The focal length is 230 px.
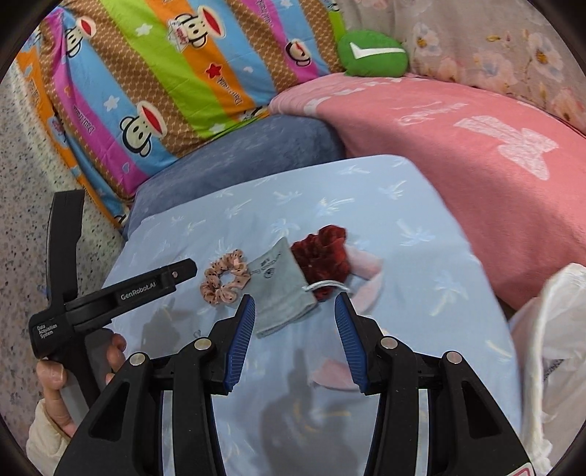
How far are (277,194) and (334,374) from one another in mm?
292

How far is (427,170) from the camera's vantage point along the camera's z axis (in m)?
0.354

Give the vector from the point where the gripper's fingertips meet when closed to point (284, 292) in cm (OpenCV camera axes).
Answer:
(-1.1, 0.7, 8.5)

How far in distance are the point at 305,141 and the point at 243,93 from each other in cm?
43.0

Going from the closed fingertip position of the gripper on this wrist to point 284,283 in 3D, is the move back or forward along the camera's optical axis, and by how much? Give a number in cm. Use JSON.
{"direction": "forward", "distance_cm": 9.0}

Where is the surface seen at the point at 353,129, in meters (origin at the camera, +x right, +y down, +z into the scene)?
(0.151, -0.302, 0.518)

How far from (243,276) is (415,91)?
0.739 meters

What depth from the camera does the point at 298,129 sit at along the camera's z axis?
639mm

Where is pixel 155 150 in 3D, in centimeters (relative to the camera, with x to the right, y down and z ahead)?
(-55.9, -38.4, 72.6)

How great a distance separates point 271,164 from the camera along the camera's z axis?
62.3 centimetres

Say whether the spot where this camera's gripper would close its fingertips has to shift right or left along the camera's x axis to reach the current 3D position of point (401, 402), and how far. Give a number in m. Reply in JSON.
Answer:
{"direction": "right", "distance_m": 0.031}

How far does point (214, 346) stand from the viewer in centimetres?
7.3

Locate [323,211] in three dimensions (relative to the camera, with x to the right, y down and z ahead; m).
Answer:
(0.039, -0.048, 0.310)

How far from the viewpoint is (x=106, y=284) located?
0.384 metres

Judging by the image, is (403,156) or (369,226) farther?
(403,156)

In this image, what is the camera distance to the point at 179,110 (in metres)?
0.684

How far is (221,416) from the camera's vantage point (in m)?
0.158

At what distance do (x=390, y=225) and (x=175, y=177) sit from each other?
0.691 metres

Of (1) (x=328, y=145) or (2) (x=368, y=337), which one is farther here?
(1) (x=328, y=145)

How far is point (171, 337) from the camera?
0.770ft

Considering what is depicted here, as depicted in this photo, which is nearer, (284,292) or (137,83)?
(284,292)

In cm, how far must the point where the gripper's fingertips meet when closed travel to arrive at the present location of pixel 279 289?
9.1

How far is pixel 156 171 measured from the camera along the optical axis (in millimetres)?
783

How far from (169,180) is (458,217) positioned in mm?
814

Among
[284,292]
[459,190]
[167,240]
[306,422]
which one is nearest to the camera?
[306,422]

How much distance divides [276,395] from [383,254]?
17.7 cm

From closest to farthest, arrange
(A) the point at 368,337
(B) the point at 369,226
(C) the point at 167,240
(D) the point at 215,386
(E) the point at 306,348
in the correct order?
(D) the point at 215,386, (A) the point at 368,337, (E) the point at 306,348, (B) the point at 369,226, (C) the point at 167,240
